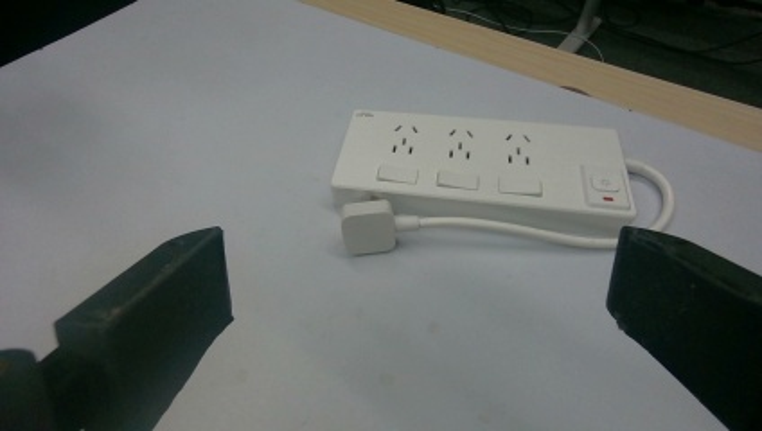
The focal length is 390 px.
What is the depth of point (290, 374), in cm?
23.4
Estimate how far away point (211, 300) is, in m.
0.082
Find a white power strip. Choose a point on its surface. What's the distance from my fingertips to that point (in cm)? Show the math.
Where the fingertips would meet: pixel (410, 245), depth ≈ 11.2 cm
White power strip: pixel (527, 175), depth ≈ 28.1 cm
Ahead = object depth - fingertip depth = 28.1 - 11.2 = 16.9 cm
Right of the fingertips ≈ 9.8 cm
Down from the fingertips ≈ -3.8 cm
Total distance = sqrt(ahead^2 + right^2 + down^2) = sqrt(16.9^2 + 9.8^2 + (-3.8)^2) = 19.9 cm
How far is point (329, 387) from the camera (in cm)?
22.9
